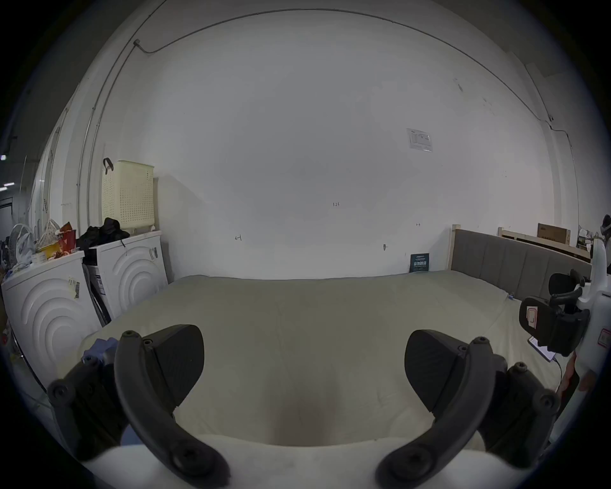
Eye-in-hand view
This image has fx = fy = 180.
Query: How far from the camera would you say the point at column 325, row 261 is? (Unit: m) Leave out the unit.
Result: 1.156
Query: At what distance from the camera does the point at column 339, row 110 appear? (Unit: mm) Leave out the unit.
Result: 983
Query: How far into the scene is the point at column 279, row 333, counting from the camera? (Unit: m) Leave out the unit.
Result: 0.574
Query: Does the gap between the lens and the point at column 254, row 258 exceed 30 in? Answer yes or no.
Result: Yes
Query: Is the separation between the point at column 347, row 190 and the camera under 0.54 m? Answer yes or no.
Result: No
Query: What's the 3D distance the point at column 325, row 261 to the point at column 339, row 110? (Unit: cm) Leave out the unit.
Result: 102.8
